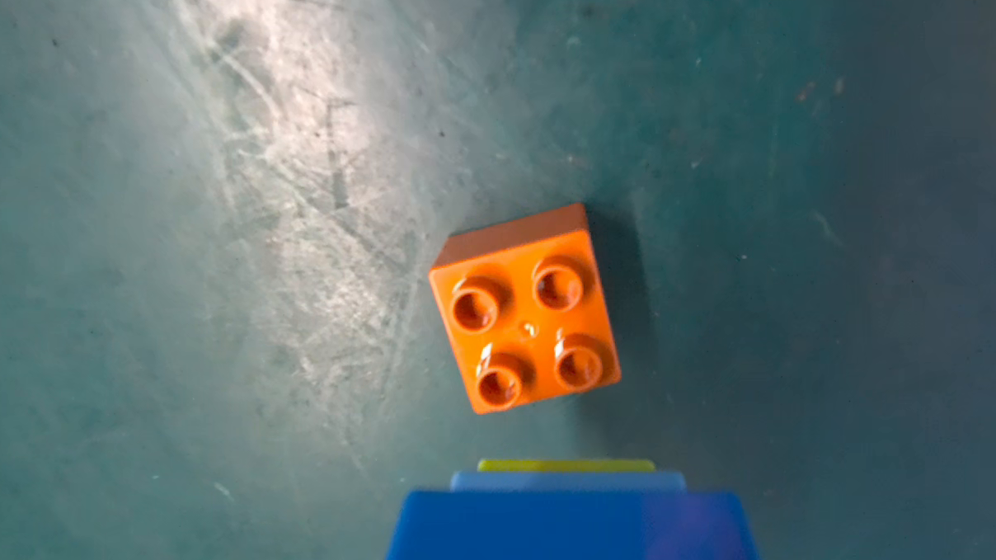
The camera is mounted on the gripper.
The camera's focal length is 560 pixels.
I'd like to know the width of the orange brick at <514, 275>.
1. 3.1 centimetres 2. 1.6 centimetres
1

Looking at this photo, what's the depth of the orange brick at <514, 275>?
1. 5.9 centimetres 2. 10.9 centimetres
2

